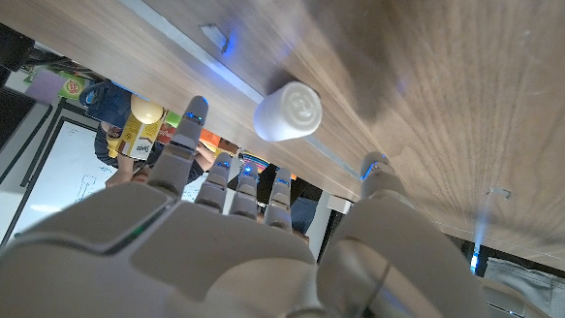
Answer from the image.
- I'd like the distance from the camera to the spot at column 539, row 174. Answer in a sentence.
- From the viewpoint of this photo, the spot at column 539, row 174 is 137 mm away.
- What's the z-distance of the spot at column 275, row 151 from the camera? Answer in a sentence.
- The spot at column 275, row 151 sits 397 mm from the camera.
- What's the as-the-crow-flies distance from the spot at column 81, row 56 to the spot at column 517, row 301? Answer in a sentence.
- The straight-line distance between the spot at column 81, row 56 and the spot at column 517, row 301 is 611 mm.
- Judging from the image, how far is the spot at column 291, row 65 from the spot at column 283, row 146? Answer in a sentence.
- The vector from the spot at column 291, row 65 to the spot at column 283, row 146 has a length of 213 mm.
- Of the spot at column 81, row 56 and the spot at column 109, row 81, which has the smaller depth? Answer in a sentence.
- Between the spot at column 81, row 56 and the spot at column 109, row 81, the one closer to the camera is the spot at column 81, row 56.
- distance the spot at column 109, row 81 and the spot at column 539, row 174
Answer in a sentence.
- Measured point to point, the spot at column 109, row 81 and the spot at column 539, row 174 are 755 mm apart.
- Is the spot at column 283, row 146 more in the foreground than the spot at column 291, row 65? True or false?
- False
